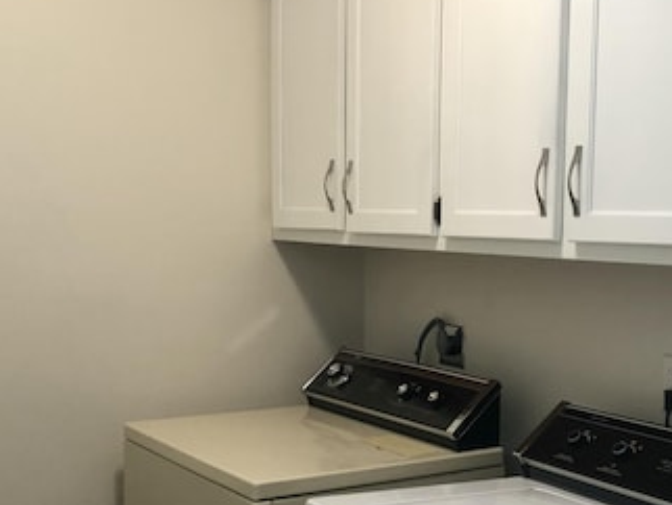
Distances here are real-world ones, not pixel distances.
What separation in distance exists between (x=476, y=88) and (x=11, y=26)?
118 cm

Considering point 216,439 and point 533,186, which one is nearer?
point 533,186

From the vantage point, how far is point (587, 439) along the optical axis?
2159 mm

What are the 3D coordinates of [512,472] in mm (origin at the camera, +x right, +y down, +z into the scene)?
(429, 535, 2562)

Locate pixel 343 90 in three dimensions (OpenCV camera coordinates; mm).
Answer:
(21, -399, 2716)

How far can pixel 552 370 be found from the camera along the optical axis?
2.50 m

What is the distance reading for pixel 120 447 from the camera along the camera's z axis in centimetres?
287

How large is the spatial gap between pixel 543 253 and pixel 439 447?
60cm

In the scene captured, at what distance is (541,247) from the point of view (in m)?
2.10

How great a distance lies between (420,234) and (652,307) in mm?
550

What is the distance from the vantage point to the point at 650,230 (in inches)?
71.9

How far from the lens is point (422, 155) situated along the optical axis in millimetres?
2434

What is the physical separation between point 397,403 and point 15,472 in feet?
3.21

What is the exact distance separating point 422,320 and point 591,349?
68 centimetres

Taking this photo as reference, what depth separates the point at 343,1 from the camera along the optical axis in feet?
8.87

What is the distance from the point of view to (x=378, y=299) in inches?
125

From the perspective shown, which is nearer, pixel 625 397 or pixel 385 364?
pixel 625 397

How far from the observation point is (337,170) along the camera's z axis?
275cm

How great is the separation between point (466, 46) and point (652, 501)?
101 cm

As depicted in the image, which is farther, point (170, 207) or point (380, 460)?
point (170, 207)

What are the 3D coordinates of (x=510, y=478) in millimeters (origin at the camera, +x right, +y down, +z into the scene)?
(376, 489, 2273)
